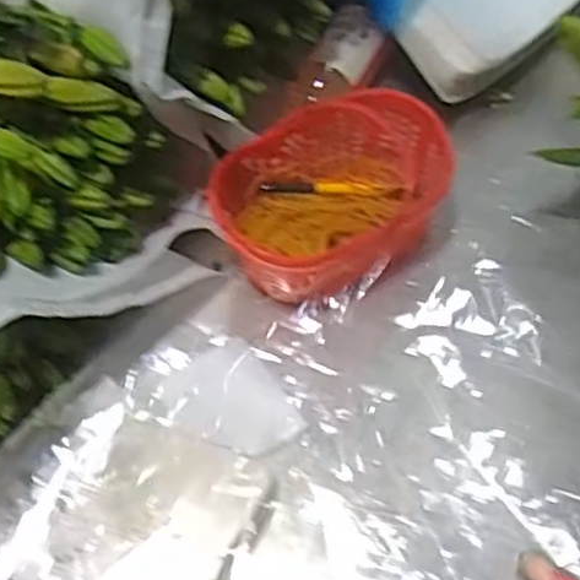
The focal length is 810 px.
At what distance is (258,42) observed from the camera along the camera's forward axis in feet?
2.187

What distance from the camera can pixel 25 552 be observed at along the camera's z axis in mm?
597

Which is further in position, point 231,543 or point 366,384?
point 366,384

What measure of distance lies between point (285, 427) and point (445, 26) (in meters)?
0.390

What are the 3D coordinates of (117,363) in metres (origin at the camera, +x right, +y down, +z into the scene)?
(-0.141, 0.060, 0.663)

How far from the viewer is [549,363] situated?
0.644 meters

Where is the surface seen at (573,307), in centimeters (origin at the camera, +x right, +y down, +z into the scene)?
(23.1, 1.4, 66.4)

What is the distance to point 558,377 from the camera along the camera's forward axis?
640 millimetres

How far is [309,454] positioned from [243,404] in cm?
6.5

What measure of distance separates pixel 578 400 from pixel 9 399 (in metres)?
0.429

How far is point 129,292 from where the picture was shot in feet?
2.021

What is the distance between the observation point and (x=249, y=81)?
0.693 m

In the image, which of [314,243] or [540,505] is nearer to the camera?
[540,505]

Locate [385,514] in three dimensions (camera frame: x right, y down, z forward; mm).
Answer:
(72, 170, 607)

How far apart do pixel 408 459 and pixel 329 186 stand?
0.249 m

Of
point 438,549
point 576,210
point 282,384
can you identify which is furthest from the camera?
point 576,210

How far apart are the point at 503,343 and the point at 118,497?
329 millimetres

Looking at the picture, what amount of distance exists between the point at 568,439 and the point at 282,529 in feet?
0.755

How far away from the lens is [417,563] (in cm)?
58.7

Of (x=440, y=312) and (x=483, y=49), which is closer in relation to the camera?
(x=440, y=312)

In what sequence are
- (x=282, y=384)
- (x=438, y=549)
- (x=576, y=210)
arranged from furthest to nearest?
(x=576, y=210)
(x=282, y=384)
(x=438, y=549)

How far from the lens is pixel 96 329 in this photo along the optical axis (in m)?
0.640

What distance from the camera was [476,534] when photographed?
59.6 centimetres
